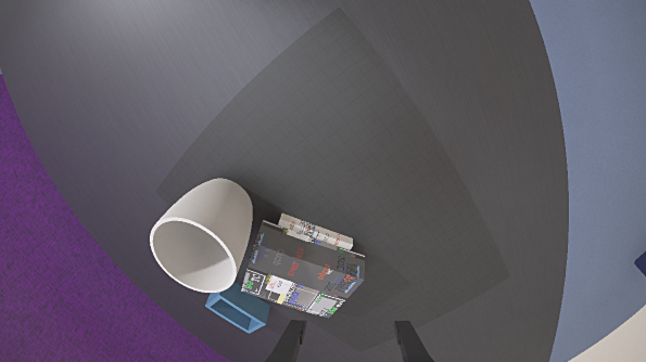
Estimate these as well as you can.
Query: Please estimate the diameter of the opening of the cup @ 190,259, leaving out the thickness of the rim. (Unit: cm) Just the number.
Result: 7.9
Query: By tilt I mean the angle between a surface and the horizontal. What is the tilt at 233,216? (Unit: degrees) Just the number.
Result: 87
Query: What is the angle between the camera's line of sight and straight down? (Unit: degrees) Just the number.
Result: 26
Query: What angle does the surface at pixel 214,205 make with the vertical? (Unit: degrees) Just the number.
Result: 2
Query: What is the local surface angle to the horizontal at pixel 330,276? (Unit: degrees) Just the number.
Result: 9
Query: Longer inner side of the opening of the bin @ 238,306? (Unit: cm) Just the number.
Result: 6.7
